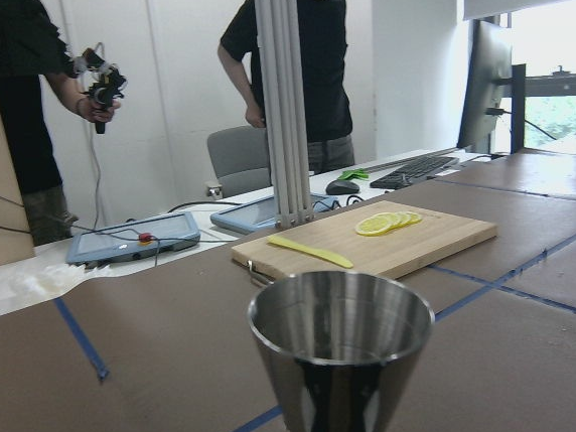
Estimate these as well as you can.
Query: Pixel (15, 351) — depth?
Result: Approximately 58.6 cm.
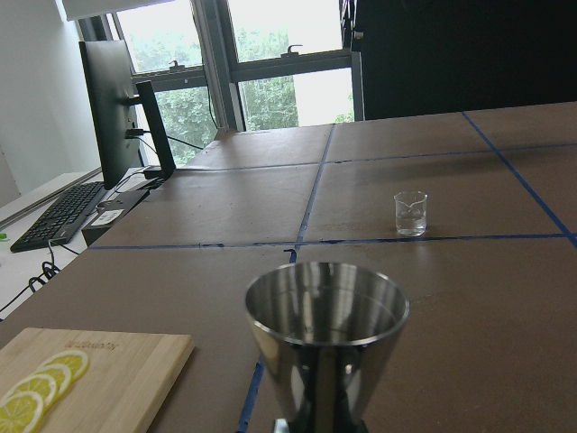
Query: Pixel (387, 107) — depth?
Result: Approximately 190.0 cm.
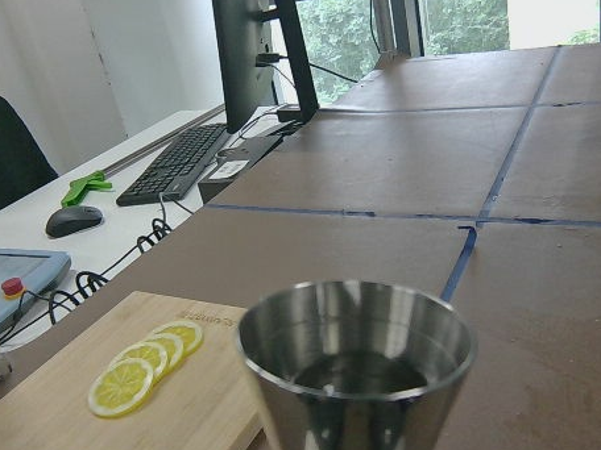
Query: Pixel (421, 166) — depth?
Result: Approximately 87.2 cm.
